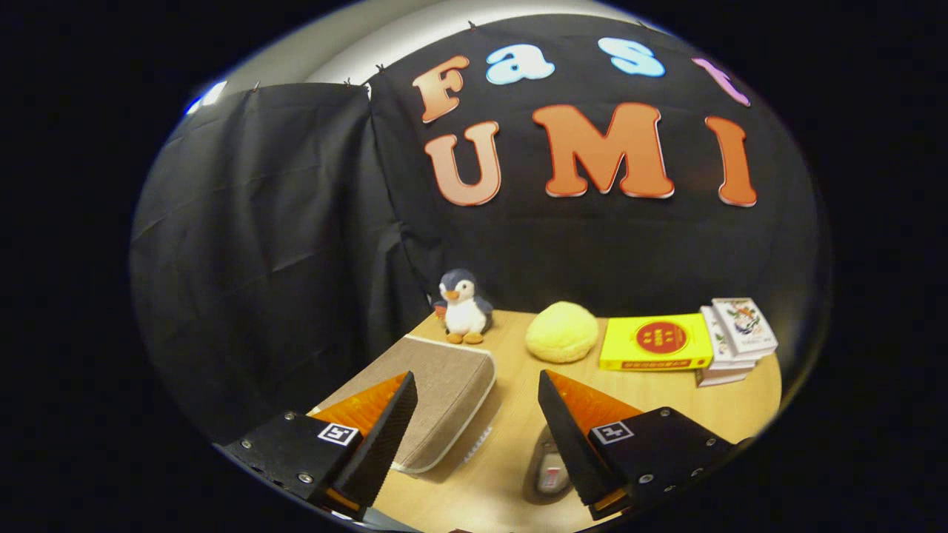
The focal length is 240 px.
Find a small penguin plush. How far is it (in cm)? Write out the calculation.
Location: (469, 309)
Edge pixels: (446, 309), (487, 302)
Size in the image = sqrt((487 - 446)**2 + (309 - 302)**2) = 42 px
True size ~ 12.1 cm
Distance from the camera = focal length * true size / size in the image = 240 * 12.1 / 42 = 69.1 cm
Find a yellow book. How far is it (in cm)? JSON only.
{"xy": [649, 343], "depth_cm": 43.3}
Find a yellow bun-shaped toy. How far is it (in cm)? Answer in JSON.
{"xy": [564, 328], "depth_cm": 50.8}
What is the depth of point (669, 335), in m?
0.42
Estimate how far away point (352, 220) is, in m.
0.92
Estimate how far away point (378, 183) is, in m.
0.96
